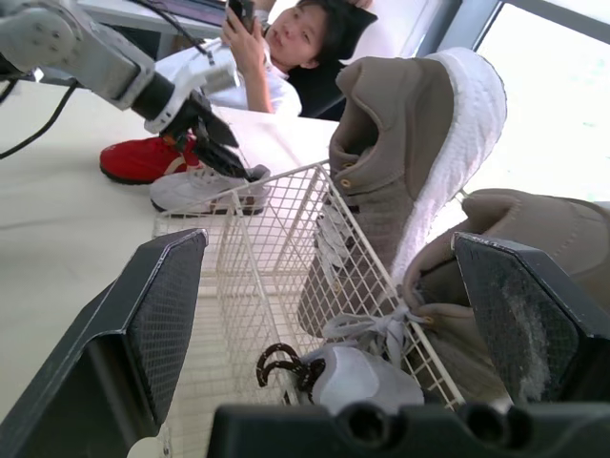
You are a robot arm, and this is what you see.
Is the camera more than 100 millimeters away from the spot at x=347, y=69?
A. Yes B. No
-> A
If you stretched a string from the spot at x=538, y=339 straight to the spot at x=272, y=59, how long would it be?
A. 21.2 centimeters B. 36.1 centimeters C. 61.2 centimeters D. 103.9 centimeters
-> D
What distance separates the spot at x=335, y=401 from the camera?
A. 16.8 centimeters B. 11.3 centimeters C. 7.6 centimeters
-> A
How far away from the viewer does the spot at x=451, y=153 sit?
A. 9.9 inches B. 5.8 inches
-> A
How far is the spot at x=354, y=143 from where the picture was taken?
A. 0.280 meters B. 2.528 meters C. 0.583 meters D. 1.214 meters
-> A
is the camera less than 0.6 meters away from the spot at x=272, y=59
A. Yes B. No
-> B
